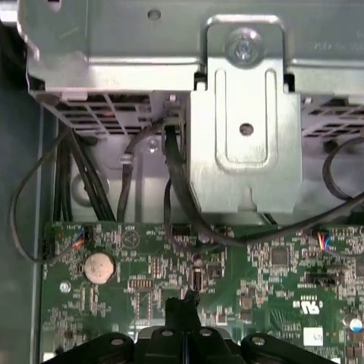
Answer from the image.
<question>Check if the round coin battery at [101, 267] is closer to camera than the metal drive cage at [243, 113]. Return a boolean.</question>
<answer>False</answer>
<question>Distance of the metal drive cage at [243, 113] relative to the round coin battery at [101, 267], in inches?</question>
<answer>They're about 5.3 inches apart.</answer>
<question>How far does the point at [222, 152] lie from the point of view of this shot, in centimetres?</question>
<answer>13.2 centimetres or so.</answer>
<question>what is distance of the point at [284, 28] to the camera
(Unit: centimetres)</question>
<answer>It's roughly 13.8 centimetres from the lens.</answer>
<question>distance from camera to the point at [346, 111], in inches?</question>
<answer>Somewhere near 6.4 inches.</answer>
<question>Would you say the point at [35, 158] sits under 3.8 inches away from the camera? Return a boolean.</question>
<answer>False</answer>
